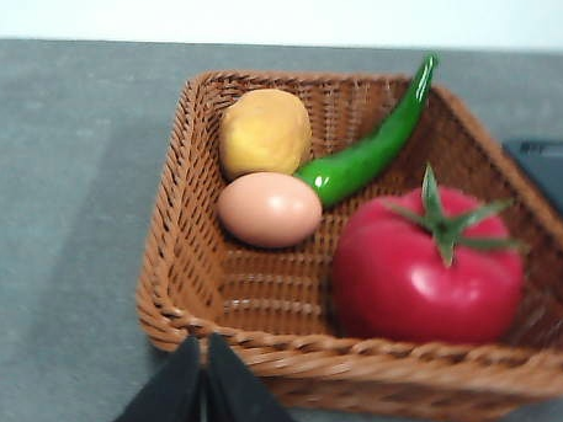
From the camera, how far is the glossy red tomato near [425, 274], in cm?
22.2
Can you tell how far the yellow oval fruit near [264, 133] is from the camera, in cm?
34.8
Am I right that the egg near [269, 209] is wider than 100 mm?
No
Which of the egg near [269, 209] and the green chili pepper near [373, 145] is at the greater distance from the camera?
green chili pepper
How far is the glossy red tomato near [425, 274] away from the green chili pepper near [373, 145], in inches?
7.0
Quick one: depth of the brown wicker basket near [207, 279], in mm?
286
